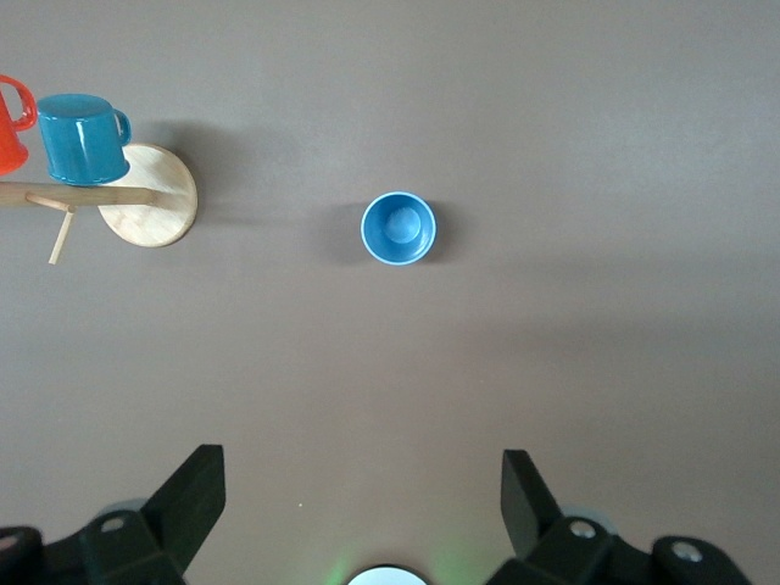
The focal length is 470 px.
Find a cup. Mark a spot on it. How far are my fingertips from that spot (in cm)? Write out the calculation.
Where the fingertips would meet: at (364, 476), depth ≈ 16.4 cm
Cup: at (85, 133), depth ≈ 44.8 cm
Forward = object depth − fingertip depth = 44.8 − 16.4 = 28.4 cm
Right of the fingertips ≈ -28.5 cm
Down from the fingertips ≈ -22.0 cm
Total distance = √(forward² + right² + down²) = √(28.4² + (-28.5)² + (-22.0)²) = 45.9 cm
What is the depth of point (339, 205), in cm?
60.3
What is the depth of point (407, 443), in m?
0.666
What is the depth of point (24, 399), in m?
0.682
